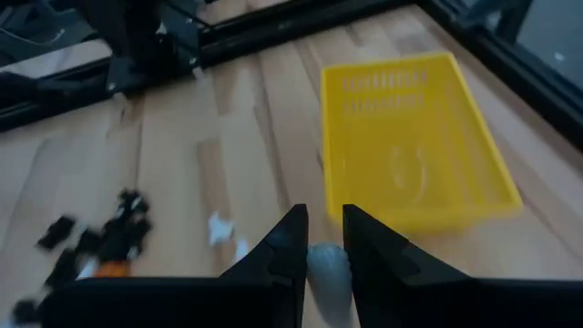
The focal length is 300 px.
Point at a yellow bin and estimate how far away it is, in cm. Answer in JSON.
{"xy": [415, 168], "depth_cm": 25.5}
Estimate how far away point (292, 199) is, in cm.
26.2
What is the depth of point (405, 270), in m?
0.06
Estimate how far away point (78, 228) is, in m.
0.28
